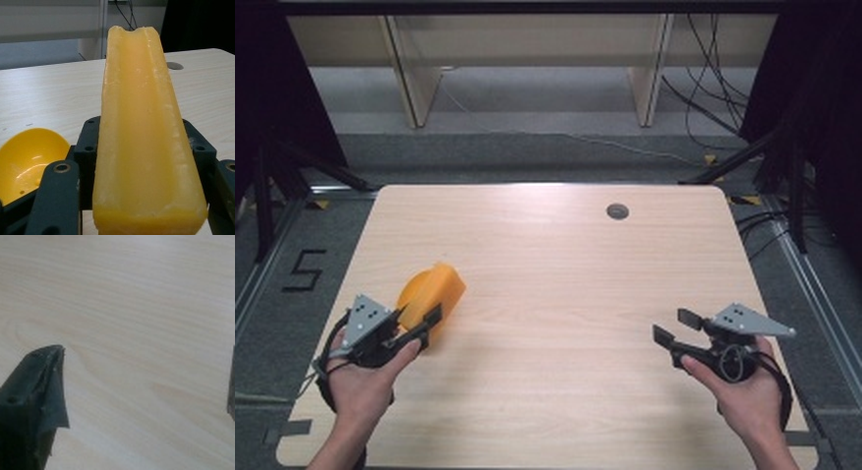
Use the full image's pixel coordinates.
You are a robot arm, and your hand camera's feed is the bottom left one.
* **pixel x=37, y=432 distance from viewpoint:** 74 millimeters.
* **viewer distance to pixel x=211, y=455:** 202 millimeters.
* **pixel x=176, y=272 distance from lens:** 356 millimeters.
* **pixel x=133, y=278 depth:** 359 millimeters.
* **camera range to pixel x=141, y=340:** 285 millimeters.
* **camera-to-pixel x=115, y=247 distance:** 415 millimeters.
